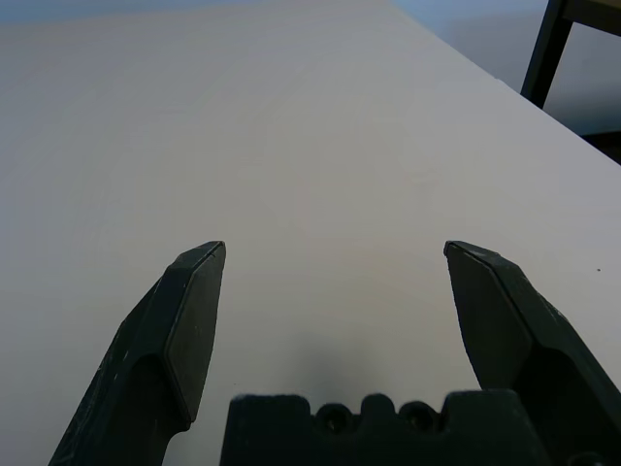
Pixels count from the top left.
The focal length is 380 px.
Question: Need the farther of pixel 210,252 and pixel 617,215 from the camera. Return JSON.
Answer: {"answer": "pixel 617,215"}

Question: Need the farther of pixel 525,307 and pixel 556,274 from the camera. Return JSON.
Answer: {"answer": "pixel 556,274"}

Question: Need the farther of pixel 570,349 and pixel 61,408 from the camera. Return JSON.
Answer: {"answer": "pixel 61,408"}

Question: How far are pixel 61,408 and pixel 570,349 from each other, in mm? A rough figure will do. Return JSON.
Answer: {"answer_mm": 177}

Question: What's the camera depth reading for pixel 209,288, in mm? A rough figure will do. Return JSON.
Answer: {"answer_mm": 103}

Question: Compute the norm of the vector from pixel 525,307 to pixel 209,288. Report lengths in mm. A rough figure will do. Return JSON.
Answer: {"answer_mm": 77}

